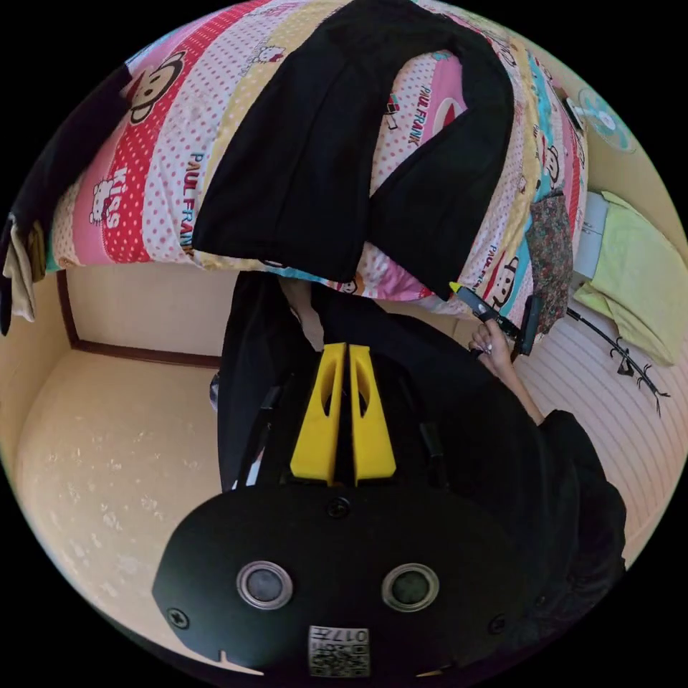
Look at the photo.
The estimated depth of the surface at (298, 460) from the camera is 63 millimeters.
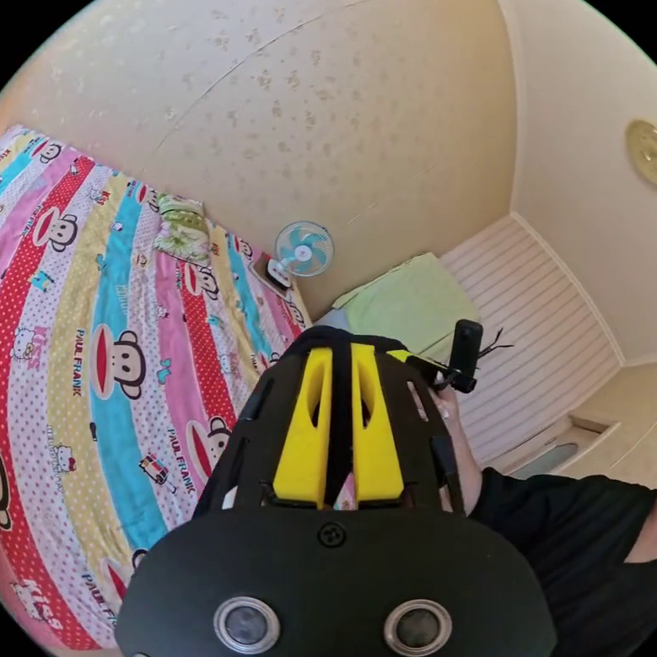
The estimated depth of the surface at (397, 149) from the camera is 1166 millimeters.
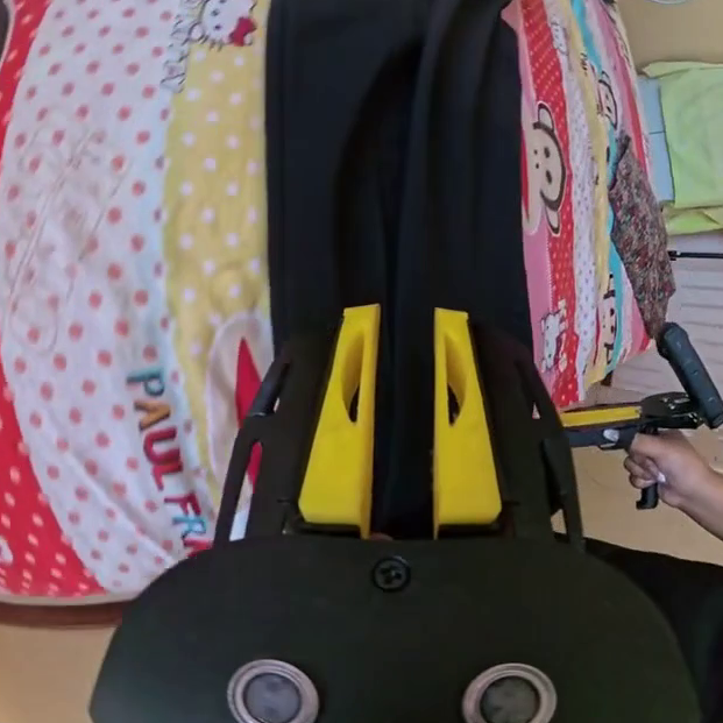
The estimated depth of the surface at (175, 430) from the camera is 187 millimeters.
